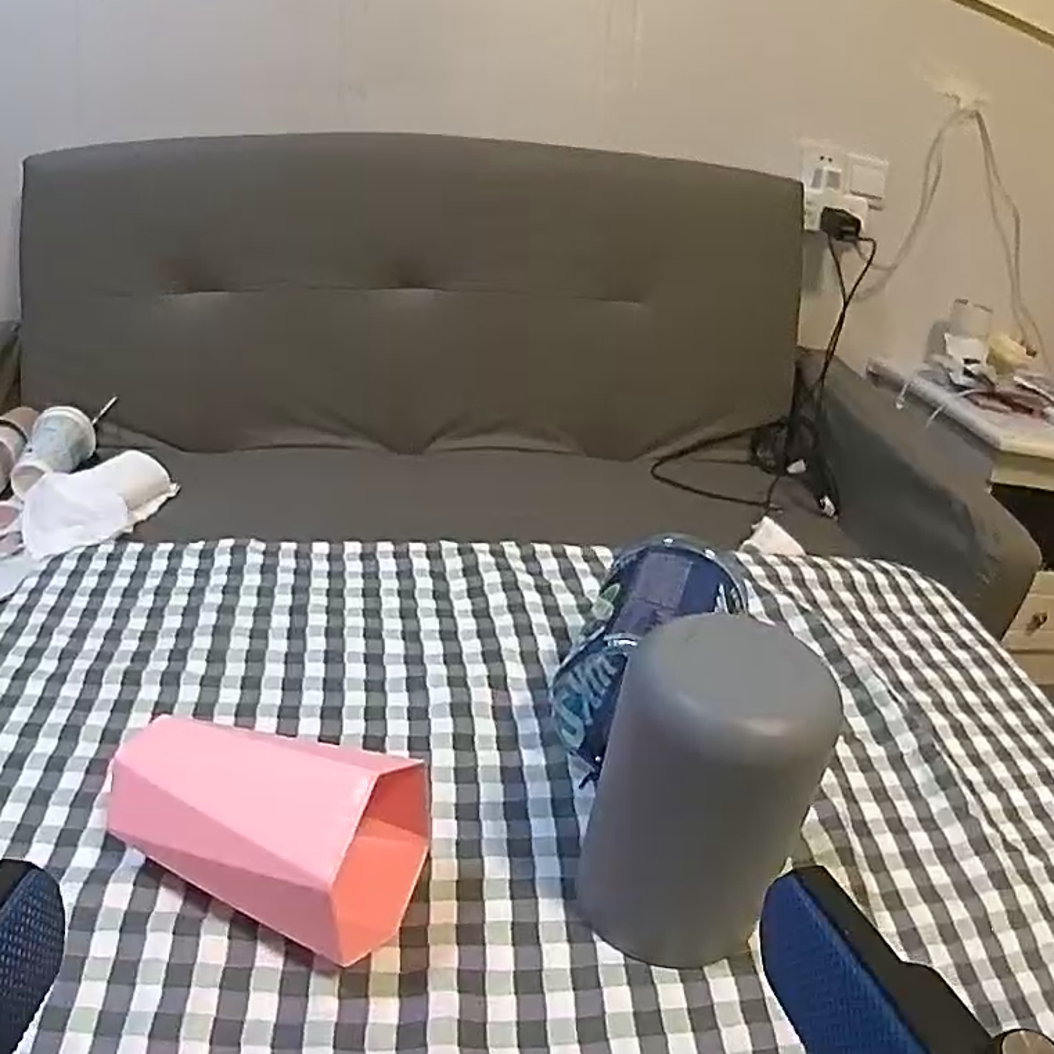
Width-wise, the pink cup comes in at 0.057 m.
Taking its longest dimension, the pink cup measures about 0.110 m.
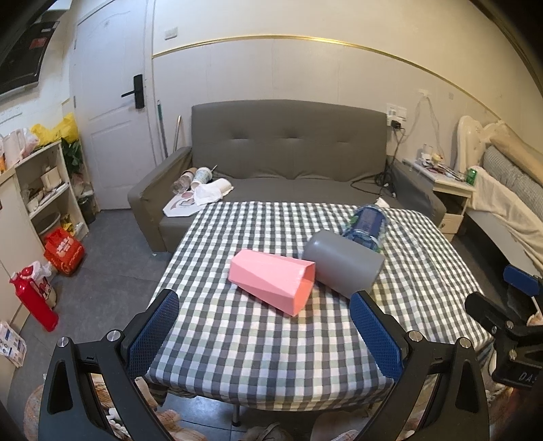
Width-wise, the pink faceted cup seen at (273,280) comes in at 0.058 m.
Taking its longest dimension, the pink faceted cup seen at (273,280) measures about 0.110 m.
